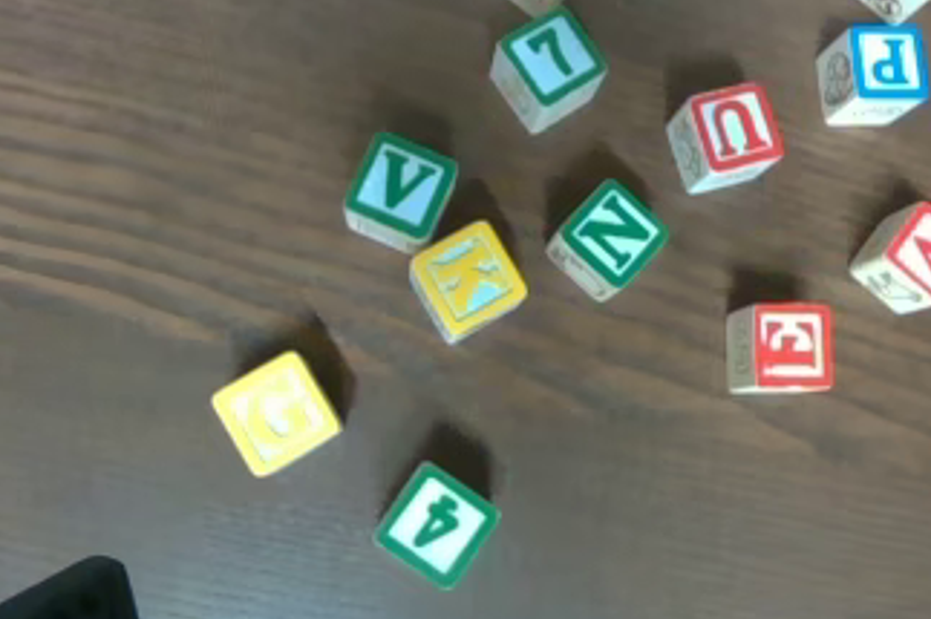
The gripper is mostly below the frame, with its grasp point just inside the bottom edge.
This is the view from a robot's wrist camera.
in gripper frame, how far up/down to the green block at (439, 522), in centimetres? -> down: 12.9
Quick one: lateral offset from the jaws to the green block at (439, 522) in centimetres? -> left: 4.4
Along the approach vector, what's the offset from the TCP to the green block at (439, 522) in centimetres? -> 16.5
